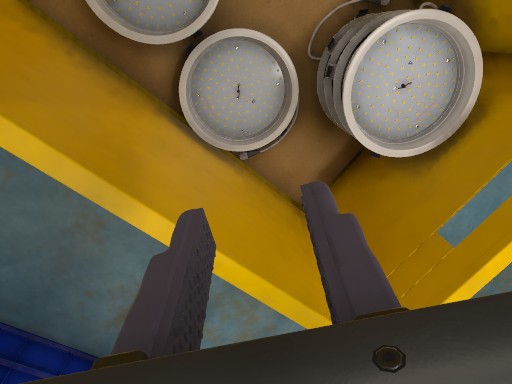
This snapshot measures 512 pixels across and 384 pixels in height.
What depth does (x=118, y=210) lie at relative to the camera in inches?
10.91

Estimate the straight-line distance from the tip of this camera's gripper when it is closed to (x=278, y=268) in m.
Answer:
0.222

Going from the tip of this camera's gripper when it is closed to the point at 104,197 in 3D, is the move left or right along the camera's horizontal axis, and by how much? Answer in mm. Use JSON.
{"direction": "left", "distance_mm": 112}

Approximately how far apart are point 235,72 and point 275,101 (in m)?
0.073

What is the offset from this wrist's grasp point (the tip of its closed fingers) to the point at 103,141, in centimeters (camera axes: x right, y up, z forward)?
(-13.2, 5.4, 16.7)

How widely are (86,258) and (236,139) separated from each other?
1.918 ft

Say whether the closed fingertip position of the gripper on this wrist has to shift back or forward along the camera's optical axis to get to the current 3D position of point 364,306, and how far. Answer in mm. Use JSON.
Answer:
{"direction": "back", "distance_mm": 71}

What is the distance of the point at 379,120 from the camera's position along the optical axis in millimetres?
475

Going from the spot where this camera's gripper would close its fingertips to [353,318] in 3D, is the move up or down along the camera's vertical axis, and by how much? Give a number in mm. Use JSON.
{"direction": "down", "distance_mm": 17}

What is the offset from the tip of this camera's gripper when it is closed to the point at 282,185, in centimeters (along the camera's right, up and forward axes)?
(4.5, 2.1, 48.4)

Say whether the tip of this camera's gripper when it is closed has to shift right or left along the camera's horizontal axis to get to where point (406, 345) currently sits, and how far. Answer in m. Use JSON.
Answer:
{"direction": "right", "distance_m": 0.023}

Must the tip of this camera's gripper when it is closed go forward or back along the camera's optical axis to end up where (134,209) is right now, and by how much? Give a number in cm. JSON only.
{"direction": "forward", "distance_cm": 12.6}

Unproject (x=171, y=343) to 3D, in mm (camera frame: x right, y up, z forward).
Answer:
(-21, -37, 90)

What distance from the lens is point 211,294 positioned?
1.014m

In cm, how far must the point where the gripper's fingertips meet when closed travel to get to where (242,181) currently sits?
38.9

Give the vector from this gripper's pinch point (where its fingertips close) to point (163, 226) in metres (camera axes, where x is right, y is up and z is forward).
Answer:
(-0.072, -0.017, 0.135)

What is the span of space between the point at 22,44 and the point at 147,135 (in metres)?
0.147

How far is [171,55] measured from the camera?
533 millimetres

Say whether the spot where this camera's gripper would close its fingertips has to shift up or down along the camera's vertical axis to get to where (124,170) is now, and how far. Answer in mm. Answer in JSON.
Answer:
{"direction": "up", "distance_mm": 28}

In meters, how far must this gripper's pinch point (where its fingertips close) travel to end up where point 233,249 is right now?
0.180
